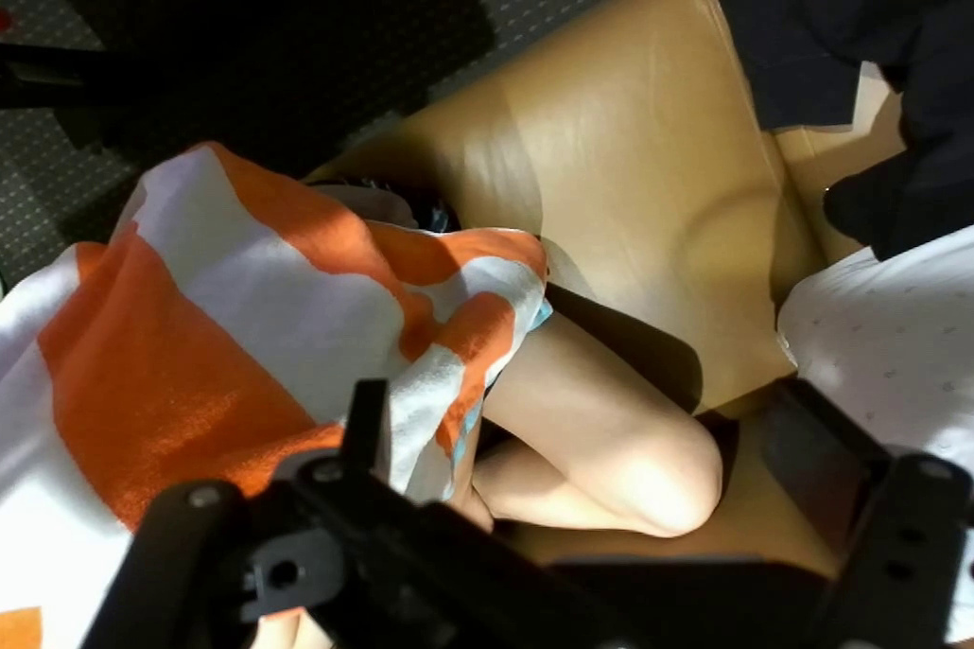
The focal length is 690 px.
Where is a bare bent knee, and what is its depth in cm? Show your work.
Location: (666, 482)
Endpoints: (666, 425), (666, 535)
Apparent size = 535 − 425 = 110 px
Physical size ≈ 11.1 cm
Depth = focal length × physical size / apparent size = 690 × 11.1 / 110 = 69.6 cm
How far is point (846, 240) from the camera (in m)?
0.76
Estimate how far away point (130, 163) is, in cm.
130.2
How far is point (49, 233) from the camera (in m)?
1.38
